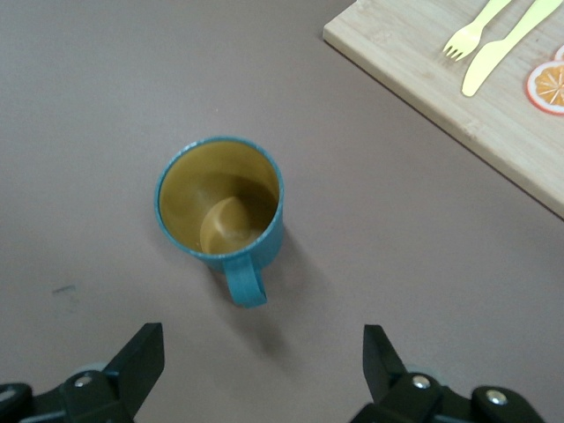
Determine if the end effector, advanced 0.086 m along its pointing direction, would still be short of the rectangular wooden cutting board located at (394, 39). Return a boolean.
True

How far must the end effector move forward until its tips are level with the cup located at (220, 189)? (in m)
0.139 m

Robot, how far up or down in your own frame do you need to shift to line up with the rectangular wooden cutting board located at (394, 39)? (in m)
Up: 0.229 m

How far must the arm move sideways so the gripper is aligned with the rectangular wooden cutting board located at (394, 39)? (in m)
Right: 0.125 m

gripper axis vs the cup located at (220, 189): inside 0.03 m? Return a boolean.
False

